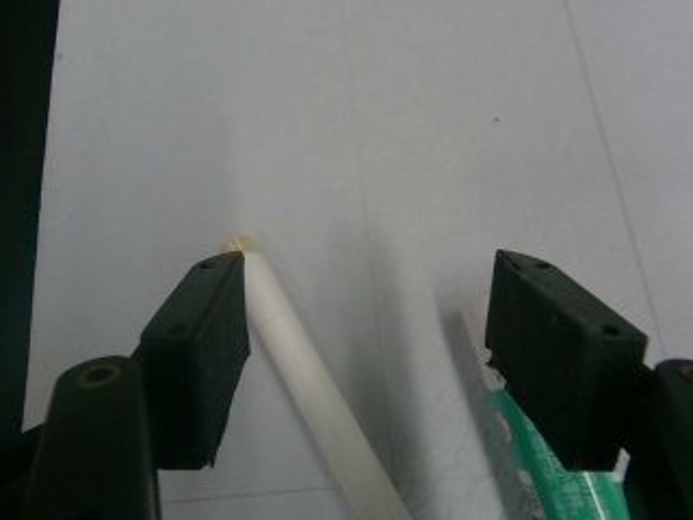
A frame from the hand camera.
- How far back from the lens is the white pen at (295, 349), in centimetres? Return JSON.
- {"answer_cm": 14}
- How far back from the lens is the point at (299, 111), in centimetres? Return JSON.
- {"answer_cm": 17}
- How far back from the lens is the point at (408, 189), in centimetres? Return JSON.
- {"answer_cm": 17}
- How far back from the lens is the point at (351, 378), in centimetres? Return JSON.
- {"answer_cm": 15}
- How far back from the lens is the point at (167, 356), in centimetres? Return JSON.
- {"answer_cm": 7}
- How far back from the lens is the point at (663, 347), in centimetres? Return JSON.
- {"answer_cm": 16}
